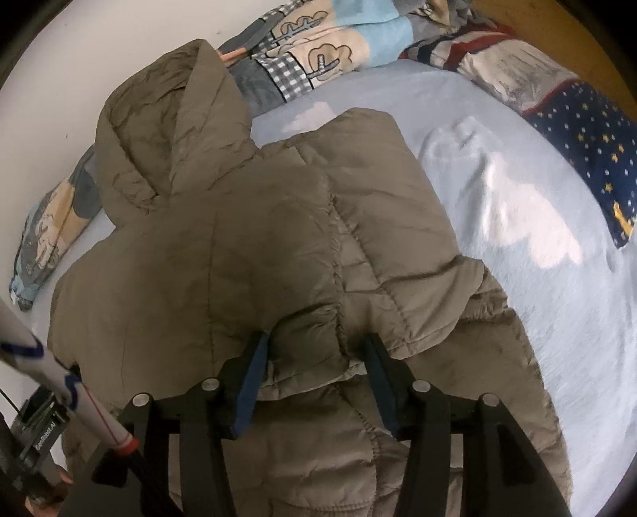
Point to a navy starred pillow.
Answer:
(589, 135)

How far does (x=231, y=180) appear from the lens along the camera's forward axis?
165 mm

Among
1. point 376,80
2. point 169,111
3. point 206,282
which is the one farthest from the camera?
point 376,80

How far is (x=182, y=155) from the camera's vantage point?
24.1cm

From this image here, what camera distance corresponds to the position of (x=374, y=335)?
10.8cm

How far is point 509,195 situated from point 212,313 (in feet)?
0.878

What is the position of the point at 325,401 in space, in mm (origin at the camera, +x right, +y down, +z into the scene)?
(6, 69, 120)

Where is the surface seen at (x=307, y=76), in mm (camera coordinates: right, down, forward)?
(-13, -359, 334)

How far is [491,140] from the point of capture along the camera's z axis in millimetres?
211

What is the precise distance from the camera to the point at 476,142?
0.211 m

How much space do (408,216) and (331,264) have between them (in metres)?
0.060

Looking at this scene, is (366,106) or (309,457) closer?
(309,457)

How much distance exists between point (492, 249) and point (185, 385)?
23.3 cm

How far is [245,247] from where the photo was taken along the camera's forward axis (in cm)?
13.4

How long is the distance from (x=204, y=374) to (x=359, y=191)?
141 mm

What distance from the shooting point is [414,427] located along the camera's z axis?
6.1 cm

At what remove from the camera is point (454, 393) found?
0.100m

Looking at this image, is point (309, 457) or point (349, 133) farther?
point (349, 133)
